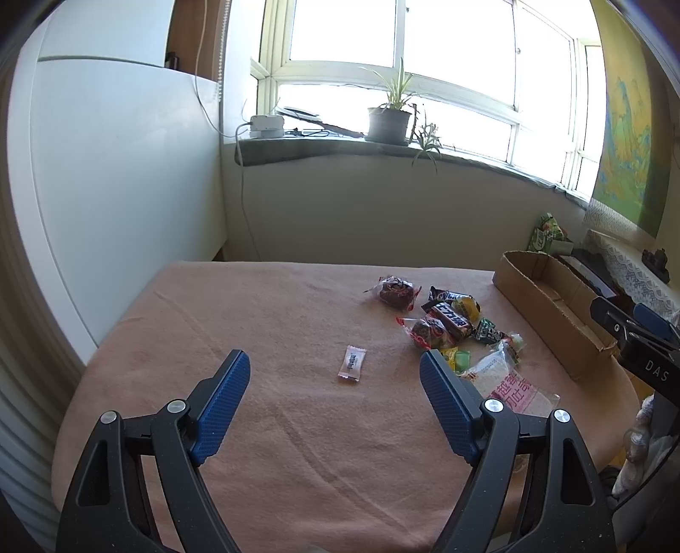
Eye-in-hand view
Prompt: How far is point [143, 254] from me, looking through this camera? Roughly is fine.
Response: 37 centimetres.

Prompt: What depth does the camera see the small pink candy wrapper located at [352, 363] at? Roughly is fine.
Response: 27 centimetres.

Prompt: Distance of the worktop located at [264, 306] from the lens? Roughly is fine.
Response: 34 centimetres.

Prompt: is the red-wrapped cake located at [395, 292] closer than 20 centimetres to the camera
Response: No.

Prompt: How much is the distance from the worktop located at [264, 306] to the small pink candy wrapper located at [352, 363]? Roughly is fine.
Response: 15 centimetres.

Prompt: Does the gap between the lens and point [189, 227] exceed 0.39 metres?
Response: Yes.

